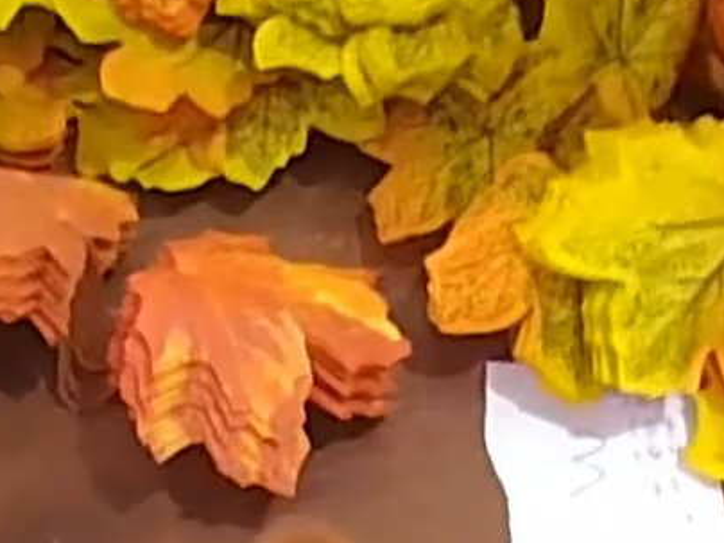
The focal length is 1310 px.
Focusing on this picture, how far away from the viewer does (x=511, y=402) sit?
41.3 centimetres

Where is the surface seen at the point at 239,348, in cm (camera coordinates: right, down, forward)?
(-3.6, 2.2, 37.7)

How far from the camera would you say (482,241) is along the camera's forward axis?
0.41m

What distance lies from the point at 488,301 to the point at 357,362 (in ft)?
0.15

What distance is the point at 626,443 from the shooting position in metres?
0.41

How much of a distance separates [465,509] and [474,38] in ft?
0.53

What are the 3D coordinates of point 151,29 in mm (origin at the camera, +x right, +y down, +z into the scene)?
(-74, -84, 460)

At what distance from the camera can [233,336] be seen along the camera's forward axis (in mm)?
379

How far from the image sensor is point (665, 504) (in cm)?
39.2

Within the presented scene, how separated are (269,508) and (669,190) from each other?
155 millimetres

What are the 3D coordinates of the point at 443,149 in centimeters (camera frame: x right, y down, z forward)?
(2.7, -4.1, 45.0)

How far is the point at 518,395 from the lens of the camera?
414 mm

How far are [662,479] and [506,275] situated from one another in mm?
77

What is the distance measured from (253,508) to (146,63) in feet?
0.54

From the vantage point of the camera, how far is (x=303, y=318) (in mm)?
389

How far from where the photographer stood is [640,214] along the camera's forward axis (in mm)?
405

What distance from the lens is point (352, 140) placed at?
0.46 meters

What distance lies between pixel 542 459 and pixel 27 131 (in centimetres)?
21.6
